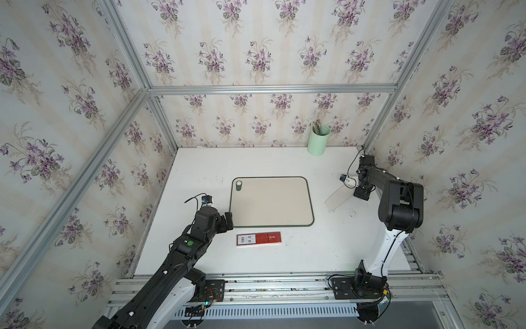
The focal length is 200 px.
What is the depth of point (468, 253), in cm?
68.1
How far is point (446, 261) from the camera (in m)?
0.758
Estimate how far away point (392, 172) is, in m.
1.055
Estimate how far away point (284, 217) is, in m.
0.946
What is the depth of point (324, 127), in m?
1.150
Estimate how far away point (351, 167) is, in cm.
97.2
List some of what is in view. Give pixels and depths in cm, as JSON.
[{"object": "pencils in cup", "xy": [316, 128], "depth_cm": 111.0}, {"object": "green pencil cup", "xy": [317, 145], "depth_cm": 114.4}]
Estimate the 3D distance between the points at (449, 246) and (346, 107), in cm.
74.5
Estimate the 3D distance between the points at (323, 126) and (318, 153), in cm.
16.4
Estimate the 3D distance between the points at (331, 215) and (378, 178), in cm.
33.2
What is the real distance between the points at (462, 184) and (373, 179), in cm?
31.1
